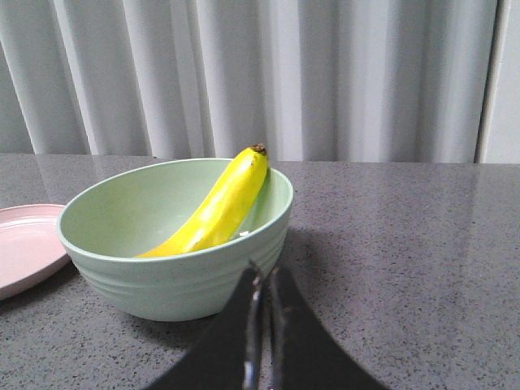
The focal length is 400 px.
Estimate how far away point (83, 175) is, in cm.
69.7
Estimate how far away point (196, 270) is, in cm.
26.4
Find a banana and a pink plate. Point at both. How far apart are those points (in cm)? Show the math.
Banana: pixel (221, 213), depth ≈ 36.8 cm
Pink plate: pixel (31, 248), depth ≈ 46.0 cm
Gap across the image ≈ 23.2 cm
Depth gap = 46.0 - 36.8 = 9.2 cm
Distance = √(gap across the image² + depth gap²) = √(23.2² + 9.2²) = 25.0 cm
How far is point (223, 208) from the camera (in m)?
0.369
